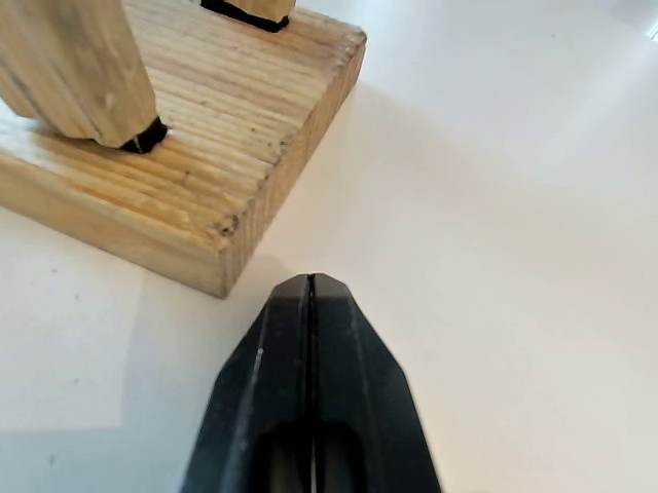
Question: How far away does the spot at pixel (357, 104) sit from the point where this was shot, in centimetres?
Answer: 15.1 cm

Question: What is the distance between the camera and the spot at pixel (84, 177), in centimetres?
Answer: 8.6 cm

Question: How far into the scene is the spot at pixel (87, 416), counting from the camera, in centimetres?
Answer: 7.8 cm

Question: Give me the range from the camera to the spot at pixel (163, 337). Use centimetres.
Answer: 8.9 cm

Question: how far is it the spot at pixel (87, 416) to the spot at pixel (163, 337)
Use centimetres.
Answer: 2.5 cm

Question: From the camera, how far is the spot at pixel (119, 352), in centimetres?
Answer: 8.6 cm

